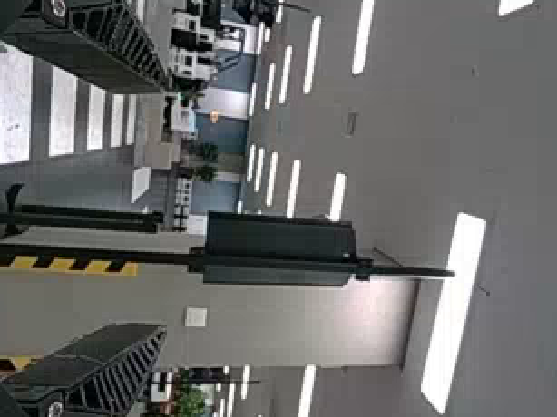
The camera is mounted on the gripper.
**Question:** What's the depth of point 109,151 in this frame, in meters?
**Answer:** roughly 4.713 m

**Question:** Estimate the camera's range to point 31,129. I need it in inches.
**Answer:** roughly 103.9 in

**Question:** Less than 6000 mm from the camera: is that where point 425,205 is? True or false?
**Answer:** true

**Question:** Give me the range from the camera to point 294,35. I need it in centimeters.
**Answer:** roughly 776.6 cm

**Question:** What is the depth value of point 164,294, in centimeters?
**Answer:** roughly 242.1 cm

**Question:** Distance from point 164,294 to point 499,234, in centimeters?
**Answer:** roughly 195.6 cm

